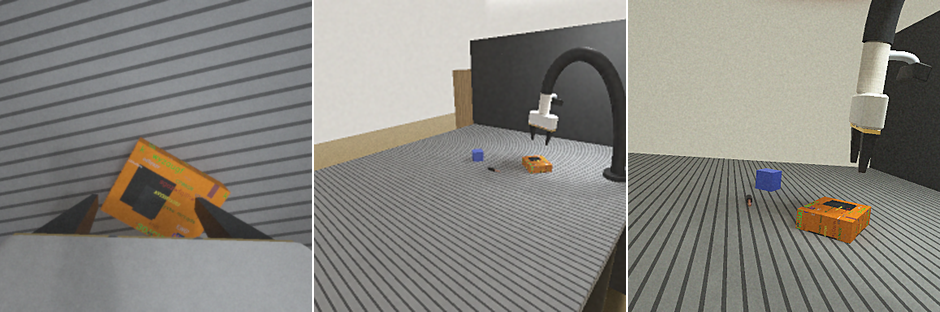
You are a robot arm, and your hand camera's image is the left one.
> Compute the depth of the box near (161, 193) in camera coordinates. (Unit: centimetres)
Depth: 22.3 centimetres.
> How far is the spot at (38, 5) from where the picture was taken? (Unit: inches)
It's 8.3 inches away.
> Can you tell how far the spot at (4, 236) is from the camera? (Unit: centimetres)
It's 26.9 centimetres away.
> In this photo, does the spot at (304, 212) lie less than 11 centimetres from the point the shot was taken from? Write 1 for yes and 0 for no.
0
